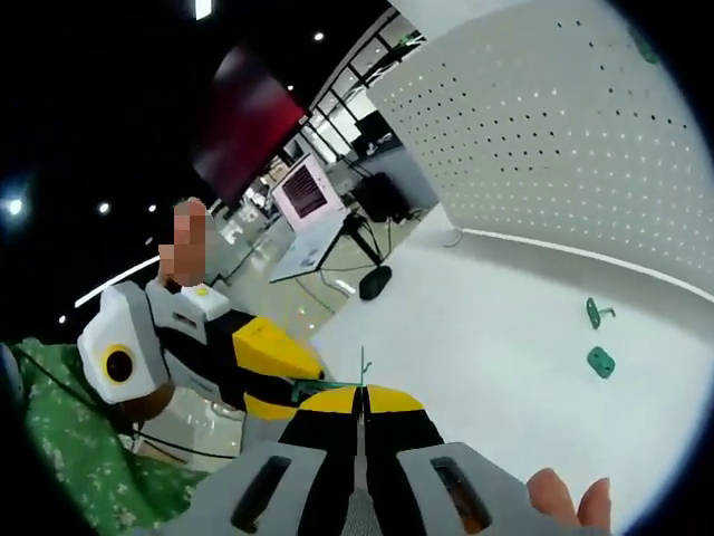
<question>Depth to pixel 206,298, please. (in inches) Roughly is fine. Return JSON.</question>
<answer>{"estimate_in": 5}</answer>
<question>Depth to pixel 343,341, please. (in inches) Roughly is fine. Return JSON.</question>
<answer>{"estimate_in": 20}</answer>
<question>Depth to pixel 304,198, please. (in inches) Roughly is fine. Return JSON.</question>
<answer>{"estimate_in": 32}</answer>
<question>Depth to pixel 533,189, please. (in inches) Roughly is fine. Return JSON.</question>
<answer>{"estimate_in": 10}</answer>
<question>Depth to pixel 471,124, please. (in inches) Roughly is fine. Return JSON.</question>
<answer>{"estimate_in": 10}</answer>
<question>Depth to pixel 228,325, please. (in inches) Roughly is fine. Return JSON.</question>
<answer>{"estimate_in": 5}</answer>
